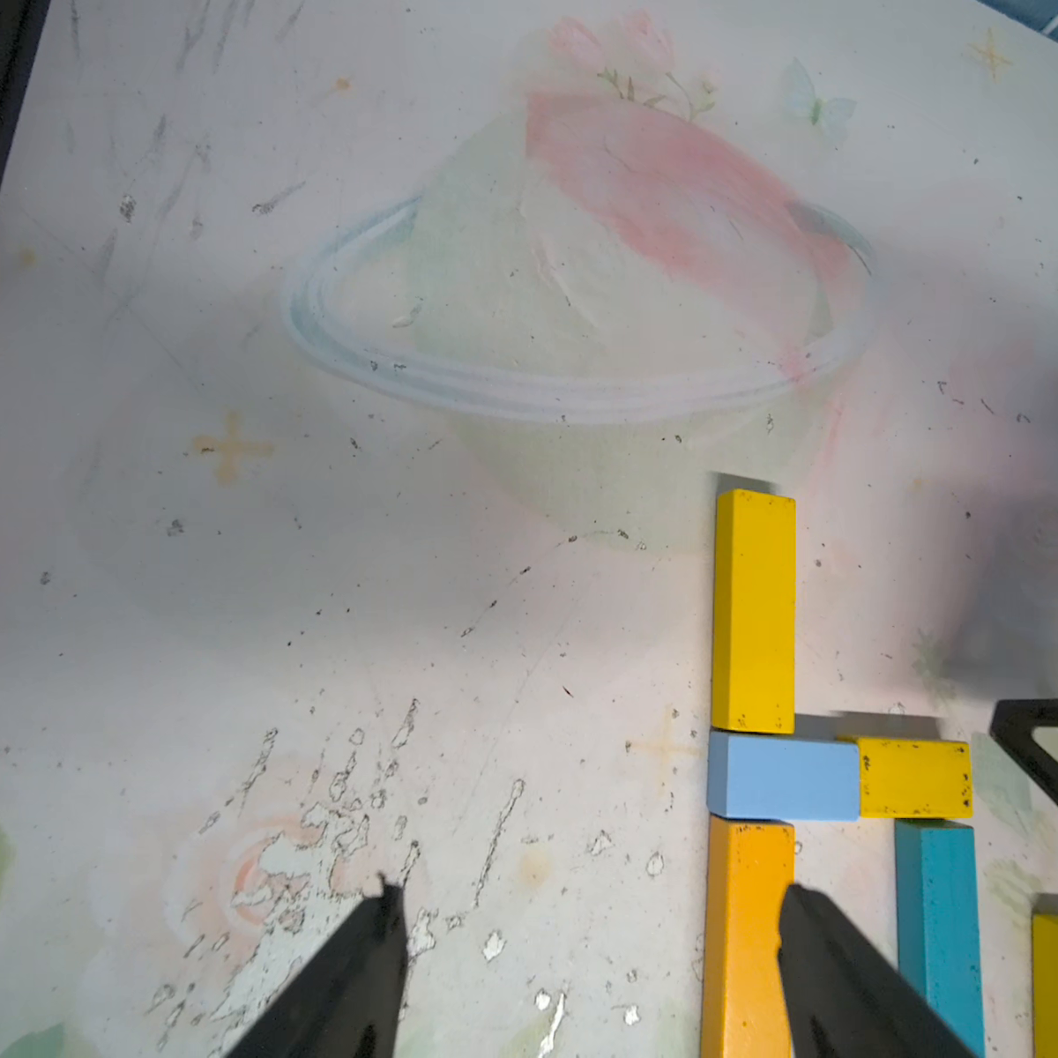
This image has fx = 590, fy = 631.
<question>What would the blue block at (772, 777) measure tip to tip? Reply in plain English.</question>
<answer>I'd guess 6.2 cm.</answer>
